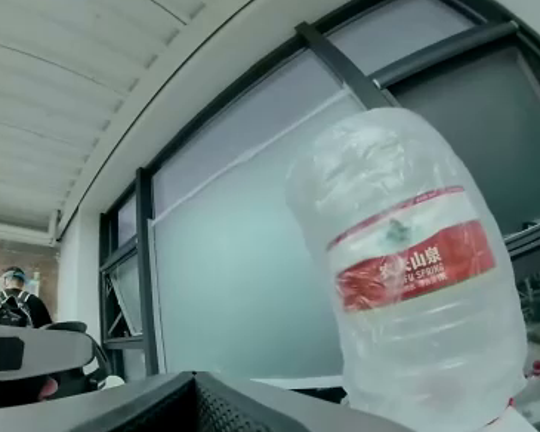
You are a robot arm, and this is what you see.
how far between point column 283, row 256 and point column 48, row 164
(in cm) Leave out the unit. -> 246.8
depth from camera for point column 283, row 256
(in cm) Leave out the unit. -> 104.7
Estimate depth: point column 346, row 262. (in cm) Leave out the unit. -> 28.9
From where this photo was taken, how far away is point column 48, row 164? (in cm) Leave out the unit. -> 160.2
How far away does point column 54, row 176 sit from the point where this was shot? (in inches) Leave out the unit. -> 69.1
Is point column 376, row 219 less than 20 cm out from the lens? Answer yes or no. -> no
